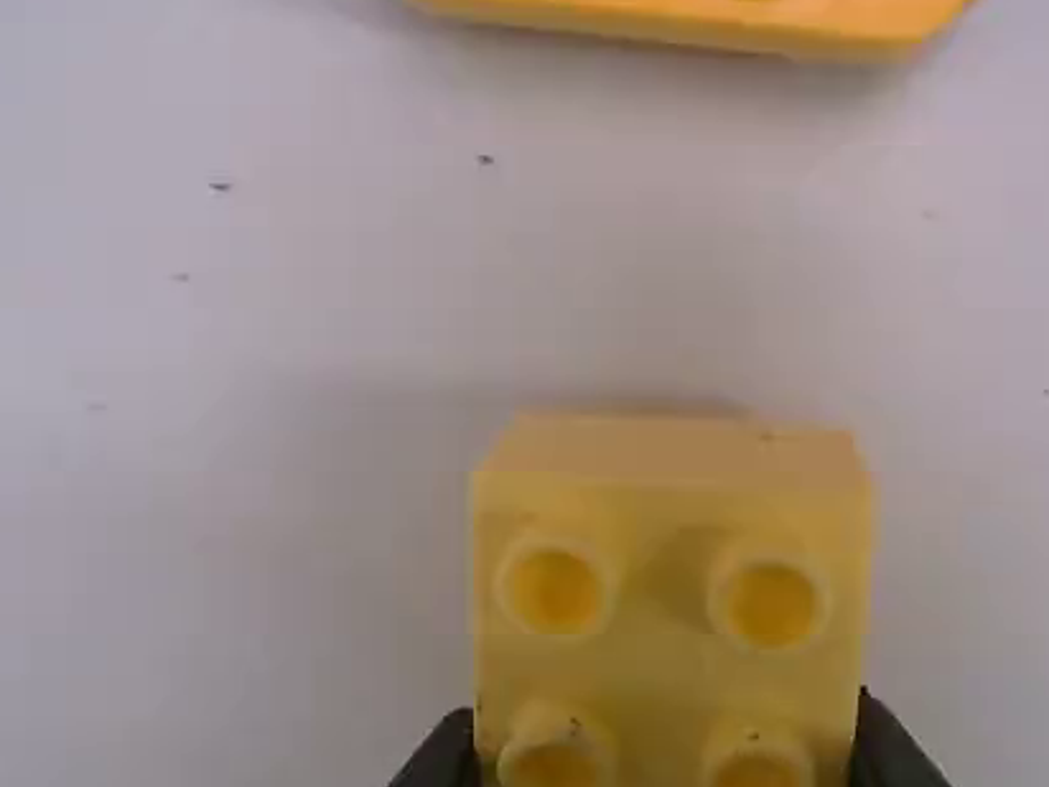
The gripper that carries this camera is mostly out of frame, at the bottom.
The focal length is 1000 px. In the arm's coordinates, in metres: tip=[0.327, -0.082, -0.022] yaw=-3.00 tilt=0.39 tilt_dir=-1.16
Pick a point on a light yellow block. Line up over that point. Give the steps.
Light yellow block: pixel (675, 645)
Going straight down, the gripper lands at: (663, 760)
Offset right in the image ≈ 0.002 m
Offset up in the image ≈ 0.016 m
Image right, in the arm's axes = (cos(yaw), sin(yaw)) = (cos(-3.00), sin(-3.00)) = (-0.990, -0.141)
Image up, in the arm's axes = (-sin(yaw), cos(yaw)) = (0.141, -0.990)
Move = offset right · image right + offset up · image up = 0.002 · (-0.990, -0.141) + 0.016 · (0.141, -0.990) = (0.000, -0.016) m
New position = tip + move = (0.327, -0.082) + (0.000, -0.016) = (0.327, -0.098) m
Distance to move = √(0.000² + (-0.016)²) = 0.016 m
Lined up before the move (within 0.02 m)? 0.016 < 0.02, so yes
